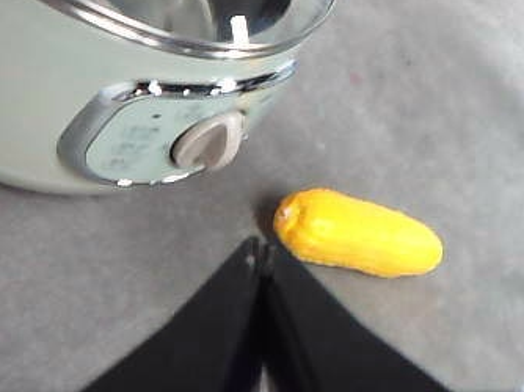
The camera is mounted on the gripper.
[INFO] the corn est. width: 4 centimetres.
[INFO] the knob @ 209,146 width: 4 centimetres.
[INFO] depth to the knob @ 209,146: 34 centimetres.
